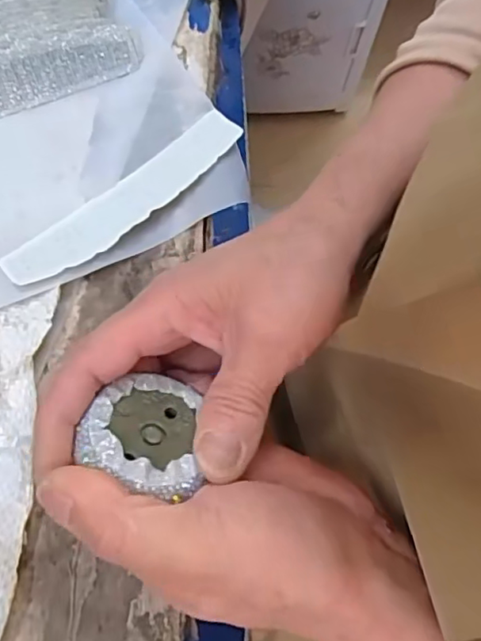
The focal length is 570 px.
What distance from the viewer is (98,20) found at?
0.34 m

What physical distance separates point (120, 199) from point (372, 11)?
83.3 centimetres

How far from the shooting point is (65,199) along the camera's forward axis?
0.32 m

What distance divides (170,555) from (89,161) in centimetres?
23.6

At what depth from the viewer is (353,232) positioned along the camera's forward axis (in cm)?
22.5

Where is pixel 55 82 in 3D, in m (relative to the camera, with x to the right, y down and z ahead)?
(-0.119, -0.153, 0.337)

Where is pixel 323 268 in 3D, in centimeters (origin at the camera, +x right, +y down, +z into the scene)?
(2.9, -2.0, 21.0)

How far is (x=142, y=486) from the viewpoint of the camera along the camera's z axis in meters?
0.19

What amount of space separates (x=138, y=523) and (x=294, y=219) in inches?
4.77

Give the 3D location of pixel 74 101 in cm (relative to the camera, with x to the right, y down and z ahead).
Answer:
(-10.7, -14.1, 34.2)

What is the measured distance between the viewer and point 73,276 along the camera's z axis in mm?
293

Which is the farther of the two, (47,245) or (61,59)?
(61,59)

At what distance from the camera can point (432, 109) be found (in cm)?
25.9

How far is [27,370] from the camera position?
0.27 m

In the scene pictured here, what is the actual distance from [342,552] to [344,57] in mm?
1043

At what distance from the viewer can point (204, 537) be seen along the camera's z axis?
176mm

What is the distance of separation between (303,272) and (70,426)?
10.0 cm

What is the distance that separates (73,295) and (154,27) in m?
0.20

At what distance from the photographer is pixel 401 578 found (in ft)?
0.66
